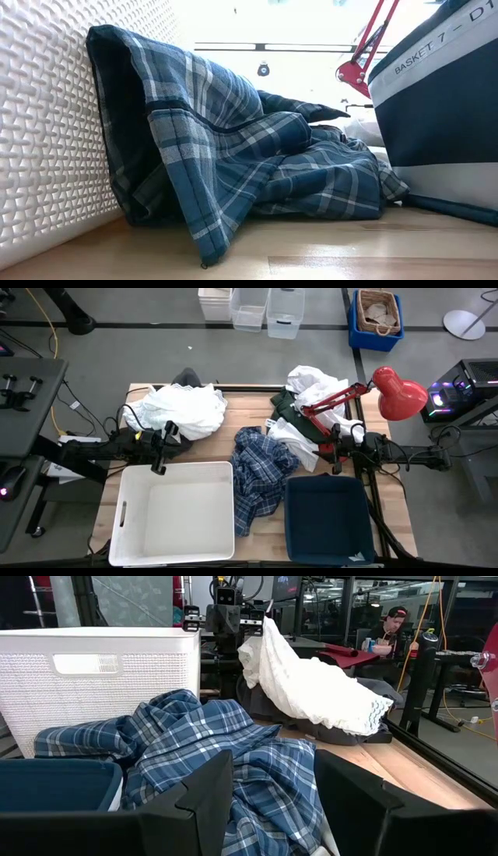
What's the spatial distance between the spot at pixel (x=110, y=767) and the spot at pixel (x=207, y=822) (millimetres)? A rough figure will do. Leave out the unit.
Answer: 210
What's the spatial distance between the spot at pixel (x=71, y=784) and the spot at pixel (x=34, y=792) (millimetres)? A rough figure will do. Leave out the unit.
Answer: 37
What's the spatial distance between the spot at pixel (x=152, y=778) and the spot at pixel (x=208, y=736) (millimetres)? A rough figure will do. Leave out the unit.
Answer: 82
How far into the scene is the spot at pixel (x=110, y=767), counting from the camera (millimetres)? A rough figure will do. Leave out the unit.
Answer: 235
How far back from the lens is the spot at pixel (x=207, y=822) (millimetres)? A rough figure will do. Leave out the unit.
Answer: 65
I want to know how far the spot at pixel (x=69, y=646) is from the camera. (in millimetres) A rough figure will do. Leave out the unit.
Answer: 329
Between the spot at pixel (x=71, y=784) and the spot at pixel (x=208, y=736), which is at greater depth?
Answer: spot at pixel (x=208, y=736)
